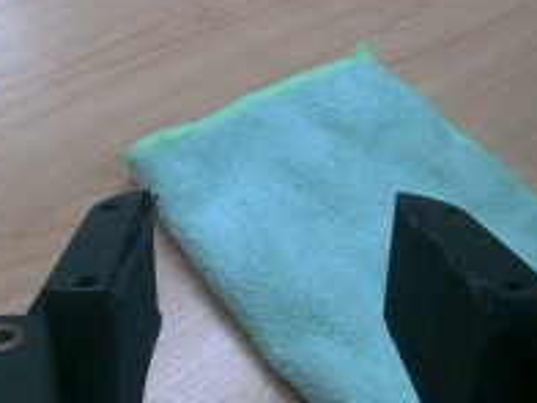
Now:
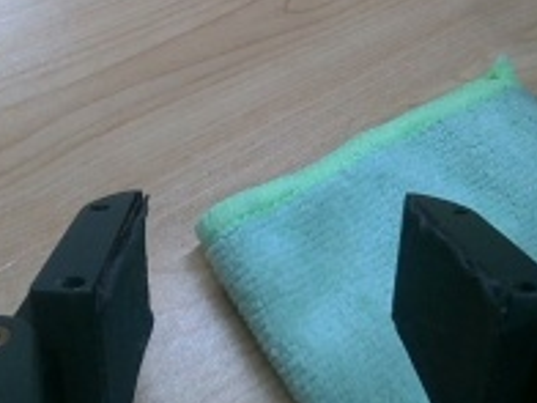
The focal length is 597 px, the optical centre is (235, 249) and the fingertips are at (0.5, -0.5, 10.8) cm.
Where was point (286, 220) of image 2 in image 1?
[187, 150]
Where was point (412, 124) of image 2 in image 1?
[285, 88]
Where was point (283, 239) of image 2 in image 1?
[185, 164]
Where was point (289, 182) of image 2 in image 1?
[190, 126]
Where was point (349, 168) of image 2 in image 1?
[234, 117]
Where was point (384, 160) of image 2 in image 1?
[260, 111]
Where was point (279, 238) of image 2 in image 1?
[182, 163]
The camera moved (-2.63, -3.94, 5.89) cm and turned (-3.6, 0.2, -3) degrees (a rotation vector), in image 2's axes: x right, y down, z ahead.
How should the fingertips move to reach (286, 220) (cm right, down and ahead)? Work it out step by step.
Match in image 1: (187, 150)
Lens distortion: small
With the camera's turn undone = (187, 150) rotated by (3.6, -0.2, 3) degrees = (191, 109)
Disparity in y = 109 - 220 = -111 px
Pixels from centre = 109 - 249 = -140 px
Depth = (focal length * move down - pixels from centre * move ahead) / disparity = (597 * (-3.94) - (-140) * 5.89) / (-111) = (-2352.18 - (-824.6)) / (-111) = -1527.58 / (-111) = 13.8 cm
Right of the camera = (x - centre x) * depth / focal length = (286 - 235) * 13.8 / 597 = 1.2 cm
Down from the camera = (y - centre y) * depth / focal length = (220 - 249) * 13.8 / 597 = -0.7 cm
Offset = (right, down, depth) - fingertips = (1.2, -0.7, 13.8) - (0.5, -0.5, 10.8) = (0.7, -0.2, 3.0) cm
Would closing now pinch that exact spot? no
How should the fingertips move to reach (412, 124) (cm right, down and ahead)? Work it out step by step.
Match in image 1: (285, 88)
Lens distortion: small
With the camera's turn undone = (285, 88) rotated by (3.6, -0.2, 3) degrees = (293, 50)
Disparity in x = 293 - 412 = -119 px
Pixels from centre = 293 - 235 = 58 px
Depth = (focal length * move right - pixels from centre * move ahead) / disparity = (597 * (-2.63) - 58 * 5.89) / (-119) = (-1570.11 - 341.62) / (-119) = -1911.73 / (-119) = 16.1 cm
Right of the camera = (x - centre x) * depth / focal length = (412 - 235) * 16.1 / 597 = 4.8 cm
Down from the camera = (y - centre y) * depth / focal length = (124 - 249) * 16.1 / 597 = -3.4 cm
Offset = (right, down, depth) - fingertips = (4.8, -3.4, 16.1) - (0.5, -0.5, 10.8) = (4.3, -2.9, 5.3) cm
Would closing now pinch that exact spot? no
